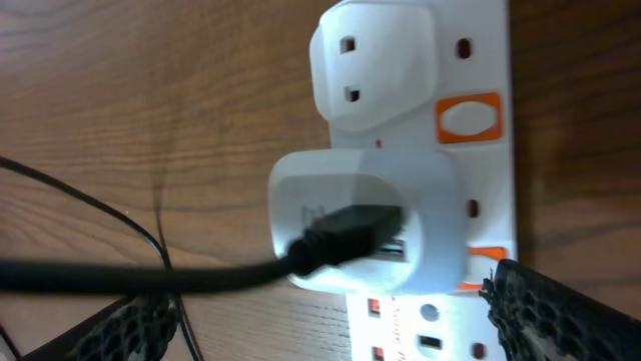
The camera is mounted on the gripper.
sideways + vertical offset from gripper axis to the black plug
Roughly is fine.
1 centimetre right, 3 centimetres up.
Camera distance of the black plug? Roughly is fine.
About 7 centimetres.
